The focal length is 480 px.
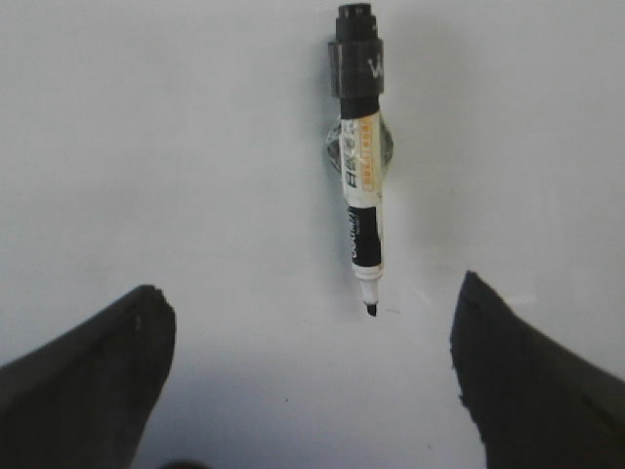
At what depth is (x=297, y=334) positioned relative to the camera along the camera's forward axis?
0.260 meters

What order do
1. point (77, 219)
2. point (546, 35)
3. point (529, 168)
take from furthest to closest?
point (77, 219), point (529, 168), point (546, 35)

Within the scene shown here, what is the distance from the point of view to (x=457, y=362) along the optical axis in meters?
0.107

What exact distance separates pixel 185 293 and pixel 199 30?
13.1 cm

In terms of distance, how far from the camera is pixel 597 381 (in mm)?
72

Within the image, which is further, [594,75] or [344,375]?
[344,375]

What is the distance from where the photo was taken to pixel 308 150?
0.222 metres

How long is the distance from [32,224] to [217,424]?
0.153m

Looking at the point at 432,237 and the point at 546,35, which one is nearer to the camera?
the point at 546,35

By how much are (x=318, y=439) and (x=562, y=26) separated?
248 millimetres

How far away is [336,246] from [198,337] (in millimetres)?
94

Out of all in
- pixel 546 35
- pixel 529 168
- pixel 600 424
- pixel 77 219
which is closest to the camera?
pixel 600 424

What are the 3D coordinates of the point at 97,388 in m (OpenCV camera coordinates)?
(-0.037, 0.030, 0.082)

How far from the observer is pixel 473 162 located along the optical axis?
0.219 m

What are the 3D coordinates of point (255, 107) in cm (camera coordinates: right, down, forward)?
(-2.6, -4.7, 21.5)

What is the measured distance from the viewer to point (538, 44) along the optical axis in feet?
0.656

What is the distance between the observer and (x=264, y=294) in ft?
0.825

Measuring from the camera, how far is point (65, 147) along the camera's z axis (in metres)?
0.226

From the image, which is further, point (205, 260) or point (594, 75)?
point (205, 260)

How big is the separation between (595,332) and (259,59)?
0.710ft

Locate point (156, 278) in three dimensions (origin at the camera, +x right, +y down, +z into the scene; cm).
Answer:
(-8.2, 3.4, 25.1)

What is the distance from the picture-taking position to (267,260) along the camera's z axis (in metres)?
0.244

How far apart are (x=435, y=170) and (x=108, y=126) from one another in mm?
152
